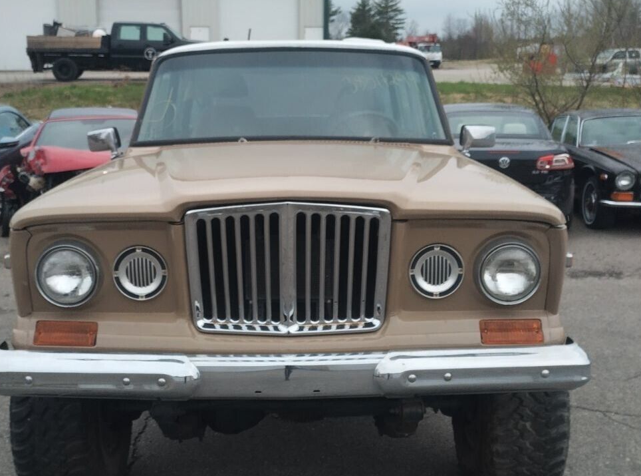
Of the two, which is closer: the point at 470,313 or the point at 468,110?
the point at 470,313

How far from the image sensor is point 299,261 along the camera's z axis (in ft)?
9.68

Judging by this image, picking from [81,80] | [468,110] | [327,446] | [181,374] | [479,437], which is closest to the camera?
[181,374]

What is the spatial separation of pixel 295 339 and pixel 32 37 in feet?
84.9

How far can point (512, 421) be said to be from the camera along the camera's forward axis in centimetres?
316

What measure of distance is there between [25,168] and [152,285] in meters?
7.48

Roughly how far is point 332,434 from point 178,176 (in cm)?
173

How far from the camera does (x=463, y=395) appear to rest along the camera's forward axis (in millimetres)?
3147

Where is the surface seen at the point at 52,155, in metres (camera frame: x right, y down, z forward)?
(-2.99, -0.92, 9.11)

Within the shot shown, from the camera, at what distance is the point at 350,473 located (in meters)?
3.78

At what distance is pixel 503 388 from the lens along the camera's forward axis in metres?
2.83

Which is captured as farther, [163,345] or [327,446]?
[327,446]

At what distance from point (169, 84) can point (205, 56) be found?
0.26 metres

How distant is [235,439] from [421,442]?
37.0 inches

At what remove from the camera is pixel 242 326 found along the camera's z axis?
2907 millimetres

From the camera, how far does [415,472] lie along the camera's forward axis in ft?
12.4

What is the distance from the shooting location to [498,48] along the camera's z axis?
56.4 feet

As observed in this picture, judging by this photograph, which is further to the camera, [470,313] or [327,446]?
[327,446]

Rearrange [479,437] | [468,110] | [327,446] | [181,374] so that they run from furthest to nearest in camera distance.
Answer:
[468,110] > [327,446] > [479,437] > [181,374]

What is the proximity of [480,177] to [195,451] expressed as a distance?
75.7 inches

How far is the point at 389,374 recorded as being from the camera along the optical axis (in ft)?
9.05

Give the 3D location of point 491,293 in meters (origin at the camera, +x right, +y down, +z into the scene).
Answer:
(0.61, 0.20, 2.95)

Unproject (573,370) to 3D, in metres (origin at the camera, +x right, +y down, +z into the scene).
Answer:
(0.87, 0.45, 2.84)
